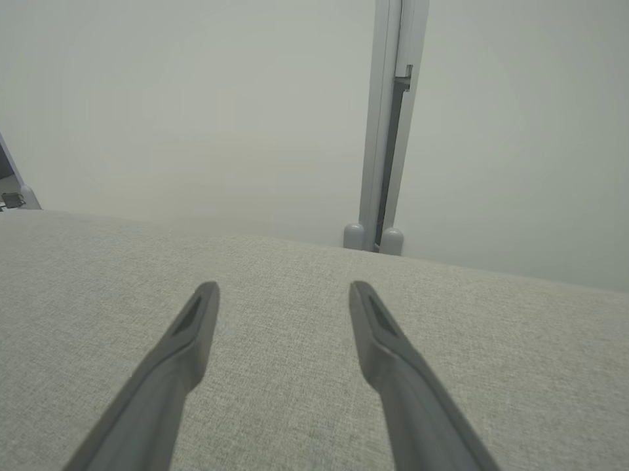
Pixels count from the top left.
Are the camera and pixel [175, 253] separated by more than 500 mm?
No
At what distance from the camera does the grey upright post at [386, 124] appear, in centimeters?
Roughly 56.2 cm.
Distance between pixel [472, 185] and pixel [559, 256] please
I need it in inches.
Estimated: 7.4 in.
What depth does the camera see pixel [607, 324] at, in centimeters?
Close to 23.5 cm.
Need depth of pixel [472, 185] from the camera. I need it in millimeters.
Close to 557 mm.
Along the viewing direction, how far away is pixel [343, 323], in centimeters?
The depth is 21.9 cm.
